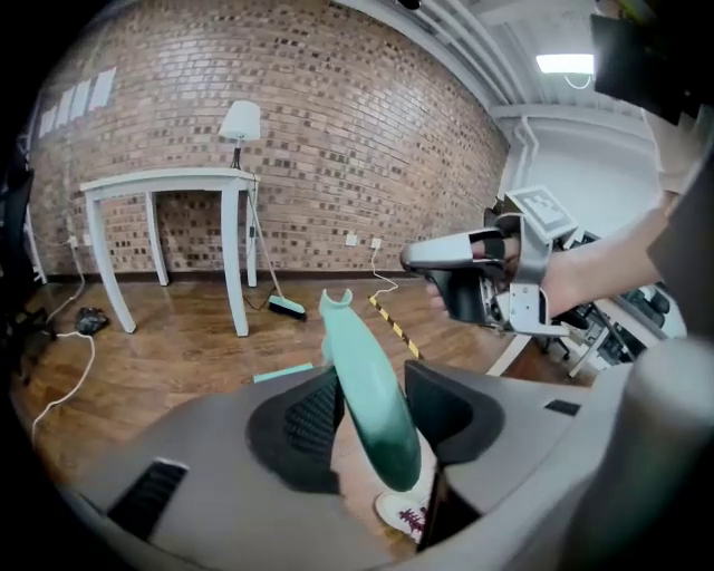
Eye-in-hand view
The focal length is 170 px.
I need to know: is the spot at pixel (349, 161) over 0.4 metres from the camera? yep
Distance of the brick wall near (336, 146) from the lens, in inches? 37.4 inches
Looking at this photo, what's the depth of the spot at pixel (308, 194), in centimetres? 104.3 centimetres
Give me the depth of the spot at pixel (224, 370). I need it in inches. 20.5 inches
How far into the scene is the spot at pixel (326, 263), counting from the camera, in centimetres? 135.2 centimetres
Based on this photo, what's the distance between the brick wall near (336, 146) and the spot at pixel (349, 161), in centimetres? 13.7 centimetres
